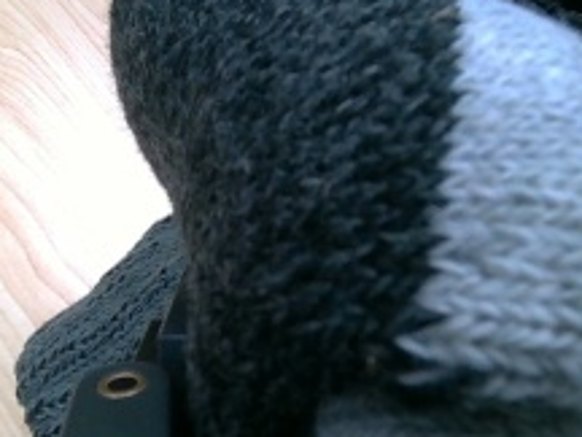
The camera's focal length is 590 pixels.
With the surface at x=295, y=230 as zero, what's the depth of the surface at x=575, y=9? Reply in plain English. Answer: Along the depth axis, the surface at x=575, y=9 lies beyond the surface at x=295, y=230 by 189.9 centimeters.
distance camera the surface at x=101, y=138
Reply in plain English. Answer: The camera is separated from the surface at x=101, y=138 by 35.0 centimeters.
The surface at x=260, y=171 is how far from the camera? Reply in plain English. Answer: Relative to the camera, the surface at x=260, y=171 sits at a depth of 6.6 centimeters.
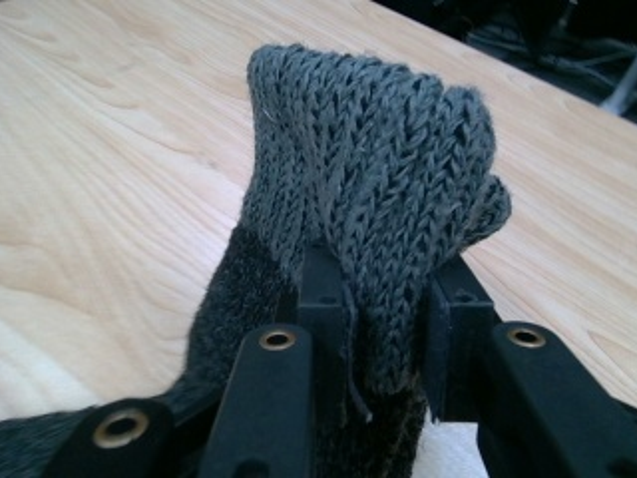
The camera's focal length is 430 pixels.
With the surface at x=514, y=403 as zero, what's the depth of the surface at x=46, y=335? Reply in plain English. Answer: Along the depth axis, the surface at x=46, y=335 lies beyond the surface at x=514, y=403 by 13.4 centimeters.
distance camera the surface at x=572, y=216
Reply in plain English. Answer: The camera is separated from the surface at x=572, y=216 by 24.2 centimeters.
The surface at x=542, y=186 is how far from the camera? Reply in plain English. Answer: Relative to the camera, the surface at x=542, y=186 sits at a depth of 25.7 centimeters.
